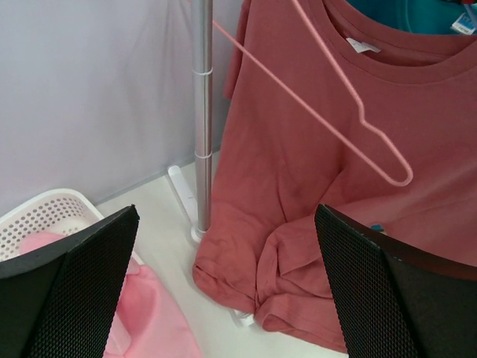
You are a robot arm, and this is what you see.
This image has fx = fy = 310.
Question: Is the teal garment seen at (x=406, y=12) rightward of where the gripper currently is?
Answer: Yes

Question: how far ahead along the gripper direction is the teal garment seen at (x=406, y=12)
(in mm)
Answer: Roughly 360mm

